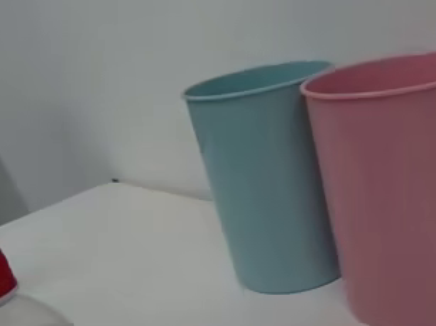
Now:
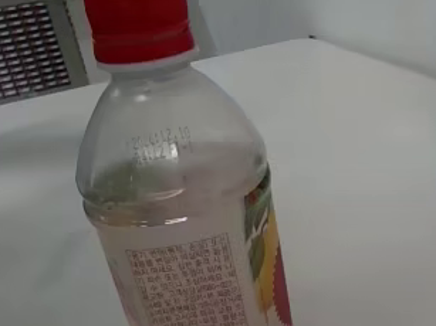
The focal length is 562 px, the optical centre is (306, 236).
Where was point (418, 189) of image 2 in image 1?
[214, 305]
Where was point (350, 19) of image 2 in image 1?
[143, 163]
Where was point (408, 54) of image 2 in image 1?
[197, 187]
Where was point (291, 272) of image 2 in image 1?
out of view
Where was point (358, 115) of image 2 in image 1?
[162, 250]
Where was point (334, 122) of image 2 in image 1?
[143, 260]
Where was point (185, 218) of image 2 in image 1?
out of view
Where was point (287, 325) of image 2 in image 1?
out of view
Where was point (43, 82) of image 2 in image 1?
out of view
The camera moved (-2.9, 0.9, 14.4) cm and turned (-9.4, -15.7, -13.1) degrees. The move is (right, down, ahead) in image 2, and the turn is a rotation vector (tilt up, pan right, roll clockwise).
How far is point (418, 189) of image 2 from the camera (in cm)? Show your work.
Match in image 1: (214, 305)
Lens distortion: small
With the camera's turn undone = (214, 305) rotated by (9.4, 15.7, 13.1) degrees = (366, 208)
Disparity in x = 366 - 418 = -52 px
Pixels from centre = 366 - 306 = 60 px
Depth = (focal length · move right - pixels from centre · move ahead) / disparity = (562 · (-2.9) - 60 · 14.4) / (-52) = (-1629.8 - 864) / (-52) = -2493.8 / (-52) = 48.0 cm
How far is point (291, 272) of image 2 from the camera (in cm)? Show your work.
Match in image 1: out of view, so can't triangulate
Depth ≈ 38.9 cm
